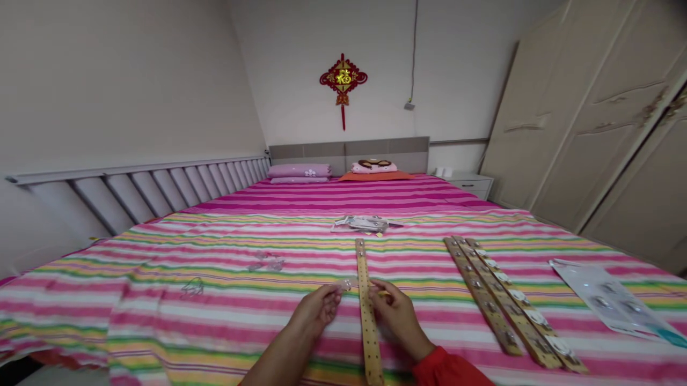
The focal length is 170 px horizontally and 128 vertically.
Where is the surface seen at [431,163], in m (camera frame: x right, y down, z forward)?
(1.266, -0.548, 2.224)

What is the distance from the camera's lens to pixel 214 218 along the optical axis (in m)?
1.03

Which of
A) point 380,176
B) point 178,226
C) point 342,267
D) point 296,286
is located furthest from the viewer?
point 380,176

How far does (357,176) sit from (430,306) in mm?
1520

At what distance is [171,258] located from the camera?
66.9cm

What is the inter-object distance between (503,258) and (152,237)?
1.49 m

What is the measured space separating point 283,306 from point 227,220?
0.77 meters

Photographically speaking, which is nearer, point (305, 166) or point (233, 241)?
point (233, 241)

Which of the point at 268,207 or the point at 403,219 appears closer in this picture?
the point at 403,219

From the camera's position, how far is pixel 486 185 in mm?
2109

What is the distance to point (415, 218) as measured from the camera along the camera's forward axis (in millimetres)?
859

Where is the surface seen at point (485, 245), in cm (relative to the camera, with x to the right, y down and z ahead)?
(53.9, 24.3, 60.5)

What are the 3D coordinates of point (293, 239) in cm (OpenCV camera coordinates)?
(-18.3, 25.9, 73.4)

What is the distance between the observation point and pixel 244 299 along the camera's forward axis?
458mm

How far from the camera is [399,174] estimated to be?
5.813 feet

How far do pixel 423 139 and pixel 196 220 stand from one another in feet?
8.03

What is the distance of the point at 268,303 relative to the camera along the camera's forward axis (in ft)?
1.46

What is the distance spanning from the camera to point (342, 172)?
223.4 cm

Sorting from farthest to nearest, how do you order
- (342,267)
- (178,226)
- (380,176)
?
(380,176) → (178,226) → (342,267)

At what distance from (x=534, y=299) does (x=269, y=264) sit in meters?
0.73

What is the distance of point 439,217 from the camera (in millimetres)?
869

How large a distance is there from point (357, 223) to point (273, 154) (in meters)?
2.13

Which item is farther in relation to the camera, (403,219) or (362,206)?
(362,206)
